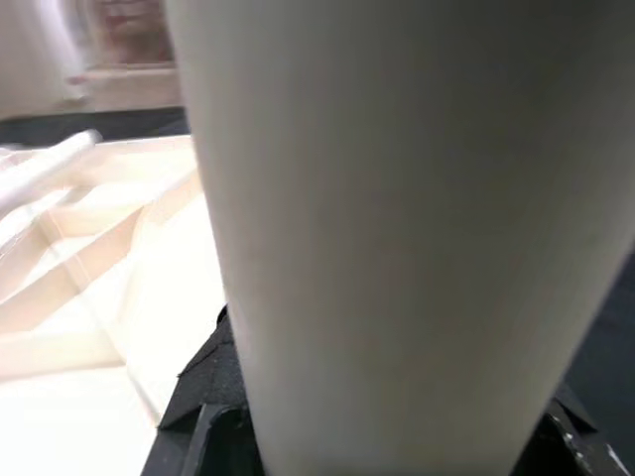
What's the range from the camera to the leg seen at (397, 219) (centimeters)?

approximately 5 cm

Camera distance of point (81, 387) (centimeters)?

approximately 24 cm

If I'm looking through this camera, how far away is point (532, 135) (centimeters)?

approximately 4 cm

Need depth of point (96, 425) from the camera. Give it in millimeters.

approximately 222 mm

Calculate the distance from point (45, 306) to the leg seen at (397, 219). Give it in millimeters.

approximately 323 mm

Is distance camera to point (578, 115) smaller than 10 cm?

yes

